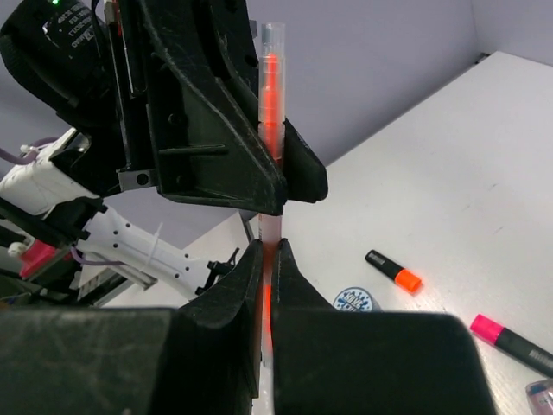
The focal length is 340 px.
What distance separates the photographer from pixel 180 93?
163 mm

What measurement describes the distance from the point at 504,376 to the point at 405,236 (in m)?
0.248

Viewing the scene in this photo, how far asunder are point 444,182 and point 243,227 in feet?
1.486

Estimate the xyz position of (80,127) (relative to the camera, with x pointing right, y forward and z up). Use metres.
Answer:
(-0.146, 0.242, 0.056)

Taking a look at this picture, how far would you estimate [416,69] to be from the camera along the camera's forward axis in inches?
31.39

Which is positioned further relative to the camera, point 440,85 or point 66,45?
point 440,85

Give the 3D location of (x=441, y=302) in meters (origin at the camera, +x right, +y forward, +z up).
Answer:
(0.231, 0.492, -0.142)

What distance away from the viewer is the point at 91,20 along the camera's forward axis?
0.204 meters

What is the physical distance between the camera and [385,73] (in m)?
0.778

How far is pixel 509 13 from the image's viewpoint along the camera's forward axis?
2.223 ft

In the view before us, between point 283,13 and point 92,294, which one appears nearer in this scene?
point 283,13

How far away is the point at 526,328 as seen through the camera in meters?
0.421

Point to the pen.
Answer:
(271,78)

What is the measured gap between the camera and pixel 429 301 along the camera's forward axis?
502 mm

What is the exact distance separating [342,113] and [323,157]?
0.387ft

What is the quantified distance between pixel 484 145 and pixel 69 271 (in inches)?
68.49

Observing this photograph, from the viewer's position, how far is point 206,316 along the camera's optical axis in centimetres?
6.9

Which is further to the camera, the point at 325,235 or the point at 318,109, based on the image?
the point at 318,109
